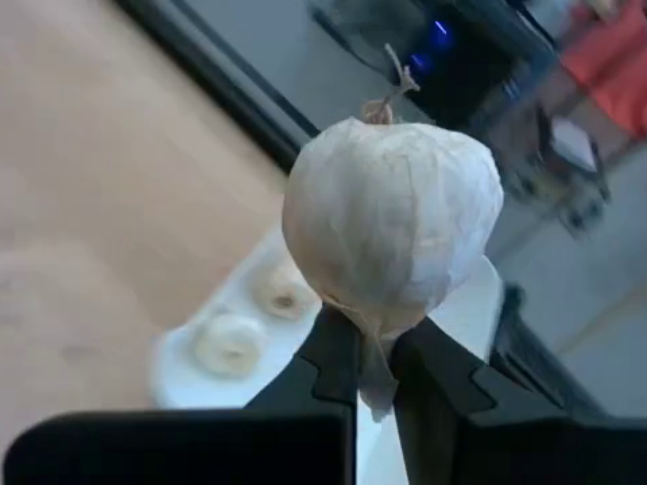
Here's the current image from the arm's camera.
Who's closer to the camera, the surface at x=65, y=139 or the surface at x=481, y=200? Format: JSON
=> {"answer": "surface at x=481, y=200"}
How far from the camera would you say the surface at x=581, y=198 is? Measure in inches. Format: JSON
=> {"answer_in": 102.8}
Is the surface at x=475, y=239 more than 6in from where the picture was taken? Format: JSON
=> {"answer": false}
